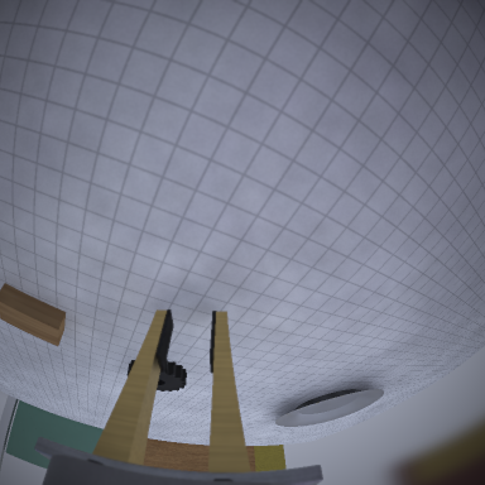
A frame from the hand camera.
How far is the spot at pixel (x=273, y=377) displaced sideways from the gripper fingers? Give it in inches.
Right by 2.3 inches.
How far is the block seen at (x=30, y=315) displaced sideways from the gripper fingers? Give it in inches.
Left by 4.1 inches.
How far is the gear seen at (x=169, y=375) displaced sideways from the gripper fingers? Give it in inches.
Left by 1.0 inches.
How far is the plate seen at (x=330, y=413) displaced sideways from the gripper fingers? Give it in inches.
Right by 6.7 inches.
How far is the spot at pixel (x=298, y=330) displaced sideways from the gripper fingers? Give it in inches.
Right by 2.5 inches.
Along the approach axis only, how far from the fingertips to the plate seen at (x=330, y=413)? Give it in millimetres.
58 millimetres.
